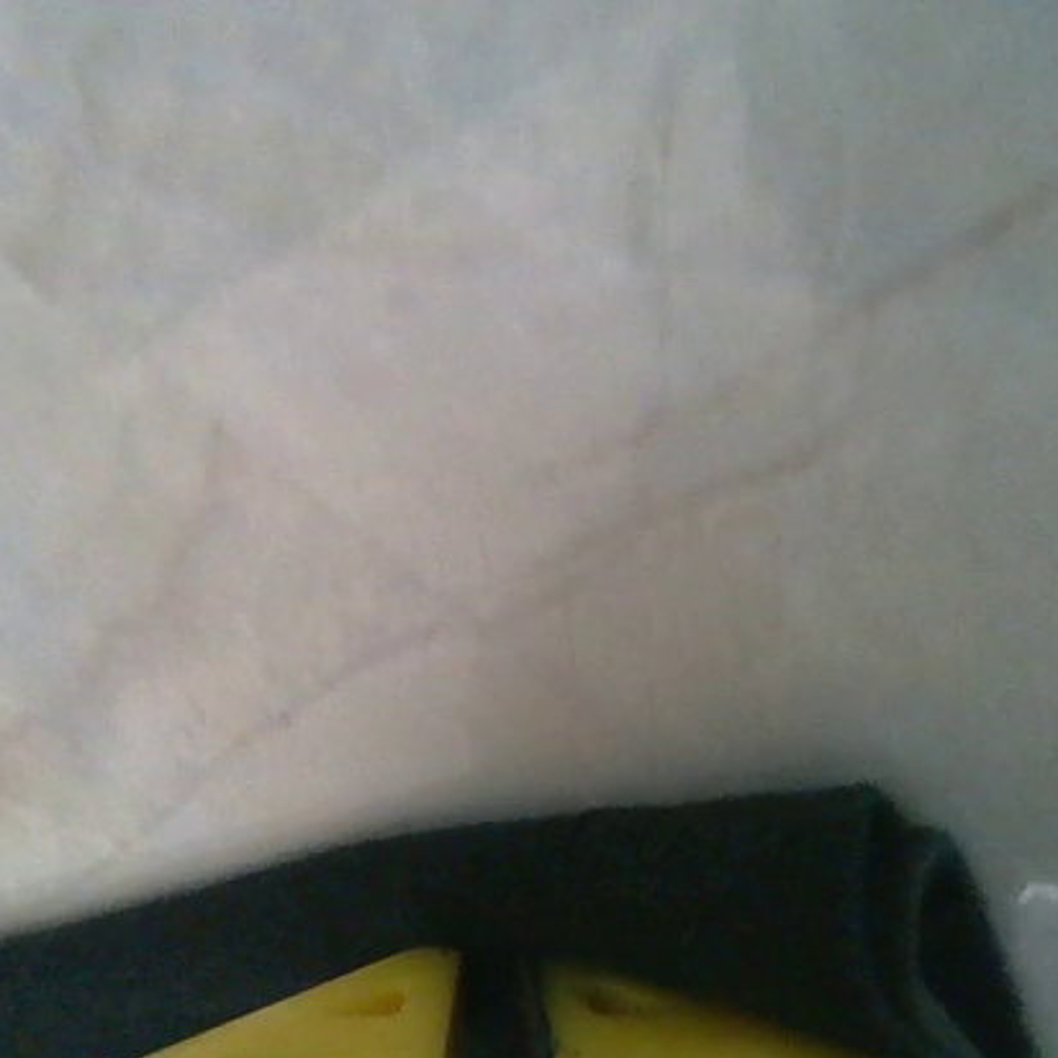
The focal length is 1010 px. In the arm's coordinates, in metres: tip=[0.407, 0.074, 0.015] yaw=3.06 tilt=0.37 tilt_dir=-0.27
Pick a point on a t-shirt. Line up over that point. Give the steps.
T-shirt: pixel (699, 900)
Where the gripper would land: (497, 1000)
Offset right in the picture ≈ 0.018 m
Offset up in the picture ≈ 0.018 m
Picture right, in the arm's axes = (cos(yaw), sin(yaw)) = (cos(3.06), sin(3.06)) = (-0.997, 0.082)
Picture up, in the arm's axes = (-sin(yaw), cos(yaw)) = (-0.082, -0.997)
Move = offset right × picture right + offset up × picture up = 0.018 × (-0.997, 0.082) + 0.018 × (-0.082, -0.997) = (-0.019, -0.016) m
Target = tip + move = (0.407, 0.074) + (-0.019, -0.016) = (0.388, 0.058) m
Length of the move = √((-0.019)² + (-0.016)²) = 0.025 m
Lined up to begin with (within 0.02 m)? 0.025 ≥ 0.02, so no
